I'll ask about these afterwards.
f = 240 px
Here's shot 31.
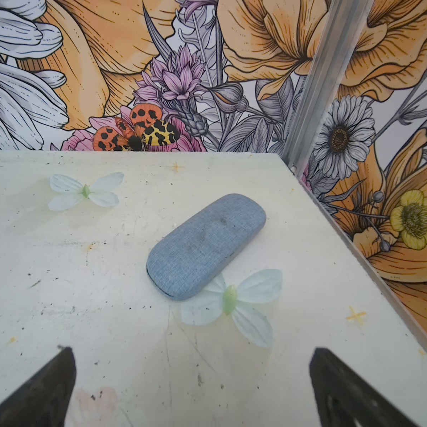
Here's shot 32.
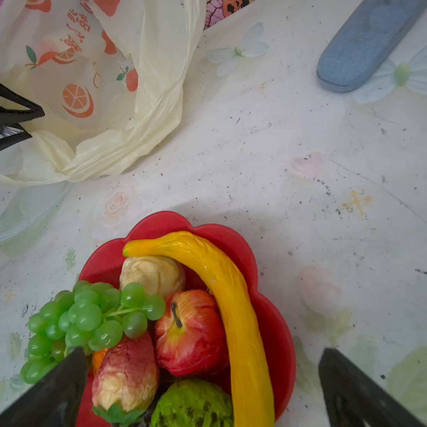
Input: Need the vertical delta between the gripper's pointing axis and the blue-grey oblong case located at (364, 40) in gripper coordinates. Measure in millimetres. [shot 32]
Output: 139 mm up
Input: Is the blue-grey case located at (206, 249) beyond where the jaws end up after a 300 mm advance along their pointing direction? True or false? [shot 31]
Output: false
